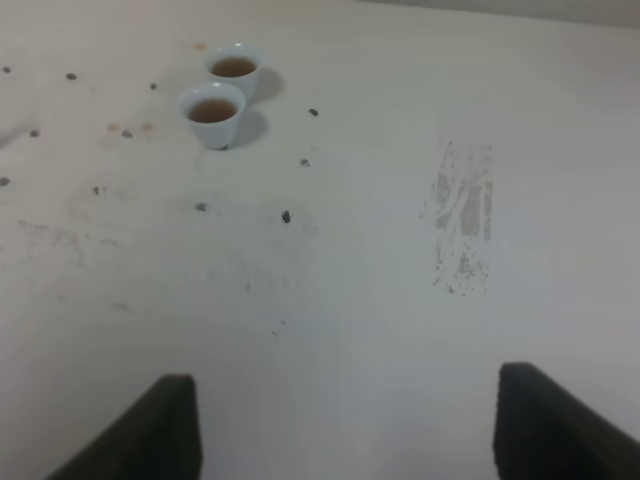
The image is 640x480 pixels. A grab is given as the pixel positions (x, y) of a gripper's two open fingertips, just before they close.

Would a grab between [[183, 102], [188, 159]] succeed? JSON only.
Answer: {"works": true}

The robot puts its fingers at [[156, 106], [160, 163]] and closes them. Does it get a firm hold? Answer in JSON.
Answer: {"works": false, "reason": "misses"}

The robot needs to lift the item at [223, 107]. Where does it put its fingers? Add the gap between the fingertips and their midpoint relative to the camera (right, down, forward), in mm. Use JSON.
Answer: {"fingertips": [[170, 132], [258, 118]], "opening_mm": 88, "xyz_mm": [-105, -97, 500]}

